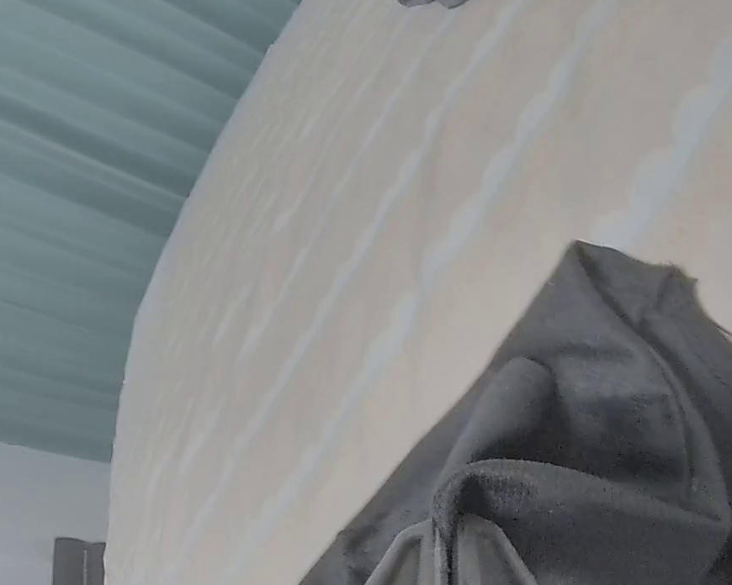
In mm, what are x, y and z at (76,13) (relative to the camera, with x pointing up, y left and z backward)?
(845, 923, -1098)

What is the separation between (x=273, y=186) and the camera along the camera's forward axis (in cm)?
49.3

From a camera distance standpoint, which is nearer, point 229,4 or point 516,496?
point 516,496

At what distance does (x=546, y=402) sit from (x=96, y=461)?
9.036ft

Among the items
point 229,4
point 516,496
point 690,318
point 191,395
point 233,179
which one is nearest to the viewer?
point 516,496

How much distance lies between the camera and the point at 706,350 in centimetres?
9.8

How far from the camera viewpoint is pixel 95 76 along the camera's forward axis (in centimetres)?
123.3

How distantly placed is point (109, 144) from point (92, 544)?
189.4 cm

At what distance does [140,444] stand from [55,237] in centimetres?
118.5

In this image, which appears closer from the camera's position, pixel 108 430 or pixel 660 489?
pixel 660 489

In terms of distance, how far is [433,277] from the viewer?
0.210 meters

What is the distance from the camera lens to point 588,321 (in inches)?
4.92

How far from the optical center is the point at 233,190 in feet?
2.274

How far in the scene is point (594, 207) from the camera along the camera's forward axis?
147 mm

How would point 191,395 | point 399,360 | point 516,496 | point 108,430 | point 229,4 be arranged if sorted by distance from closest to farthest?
point 516,496
point 399,360
point 191,395
point 229,4
point 108,430

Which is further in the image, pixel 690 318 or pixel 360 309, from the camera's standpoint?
pixel 360 309

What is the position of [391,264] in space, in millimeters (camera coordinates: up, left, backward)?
(16, -14, -244)

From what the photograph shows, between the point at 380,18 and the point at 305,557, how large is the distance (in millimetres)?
480

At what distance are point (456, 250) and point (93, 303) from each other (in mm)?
1906

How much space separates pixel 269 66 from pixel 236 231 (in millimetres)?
568

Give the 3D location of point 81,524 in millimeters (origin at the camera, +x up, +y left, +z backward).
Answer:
(-1155, 1493, -1894)

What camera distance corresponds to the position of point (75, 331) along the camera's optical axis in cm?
174.4

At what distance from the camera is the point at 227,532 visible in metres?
0.324
